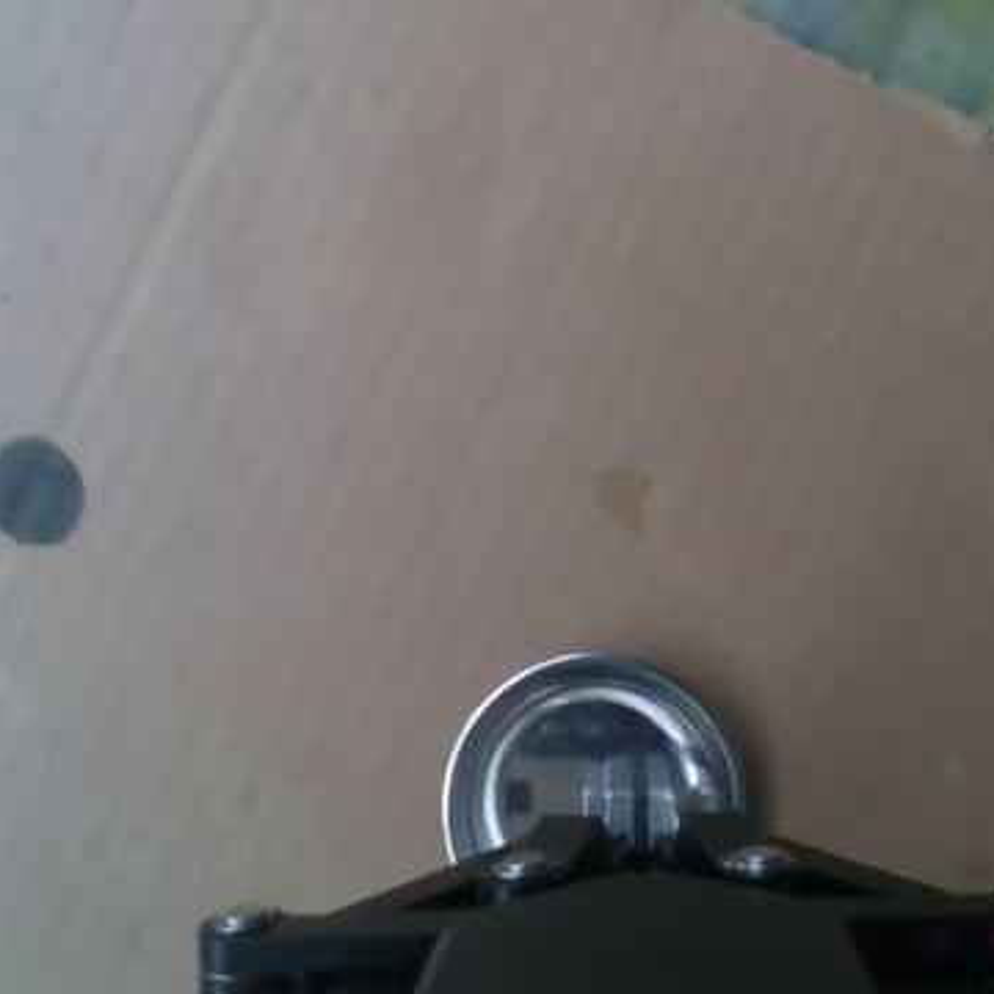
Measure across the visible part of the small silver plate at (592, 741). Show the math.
Actual size ≈ 5.8 cm
Opposite edges: (452, 761), (730, 745)
Size in pixels = √((730 - 452)² + (761 - 745)²) = 278 px
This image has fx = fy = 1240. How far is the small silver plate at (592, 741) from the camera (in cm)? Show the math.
Distance from the camera = focal length · actual size / size in pixels = 1240 · 5.8 / 278 = 25.9 cm
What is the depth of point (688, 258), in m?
0.27
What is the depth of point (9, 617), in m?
0.26
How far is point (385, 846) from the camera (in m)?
0.26
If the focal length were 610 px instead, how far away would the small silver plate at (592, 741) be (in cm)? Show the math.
Distance from the camera = focal length · actual size / size in pixels = 610 · 5.8 / 278 = 12.7 cm
